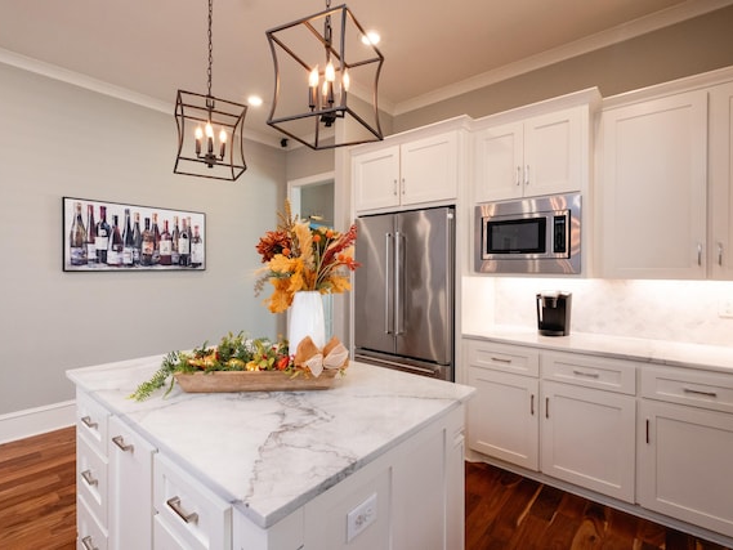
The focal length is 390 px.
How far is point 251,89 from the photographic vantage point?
3.54m

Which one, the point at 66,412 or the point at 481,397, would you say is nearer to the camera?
the point at 481,397

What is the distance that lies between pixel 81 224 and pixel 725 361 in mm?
4479

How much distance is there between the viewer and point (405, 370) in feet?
9.76

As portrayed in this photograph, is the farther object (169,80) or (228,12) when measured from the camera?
(169,80)

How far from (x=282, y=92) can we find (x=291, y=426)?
3.27m

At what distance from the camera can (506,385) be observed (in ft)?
8.56

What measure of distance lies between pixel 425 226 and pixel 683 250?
1489mm

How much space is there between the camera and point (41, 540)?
193 cm

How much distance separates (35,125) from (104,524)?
3120 mm

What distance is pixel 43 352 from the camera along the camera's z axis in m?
3.09

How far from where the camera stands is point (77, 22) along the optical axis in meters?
2.52

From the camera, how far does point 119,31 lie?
2.63 meters

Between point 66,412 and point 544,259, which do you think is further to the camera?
point 66,412

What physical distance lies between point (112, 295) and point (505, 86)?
12.5 ft

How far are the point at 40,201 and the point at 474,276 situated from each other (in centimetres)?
343

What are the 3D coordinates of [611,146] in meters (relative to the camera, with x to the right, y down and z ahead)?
(1.49, -0.79, 2.43)

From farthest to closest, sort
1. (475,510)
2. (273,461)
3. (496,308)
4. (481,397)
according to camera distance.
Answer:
1. (496,308)
2. (481,397)
3. (475,510)
4. (273,461)

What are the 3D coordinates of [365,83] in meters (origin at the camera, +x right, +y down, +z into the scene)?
(-0.01, -1.66, 3.40)

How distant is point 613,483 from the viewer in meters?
2.23

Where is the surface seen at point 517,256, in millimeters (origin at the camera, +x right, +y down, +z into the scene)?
(1007, -120, 2651)

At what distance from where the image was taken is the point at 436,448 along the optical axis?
130cm

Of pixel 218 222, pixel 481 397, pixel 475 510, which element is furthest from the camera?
pixel 218 222
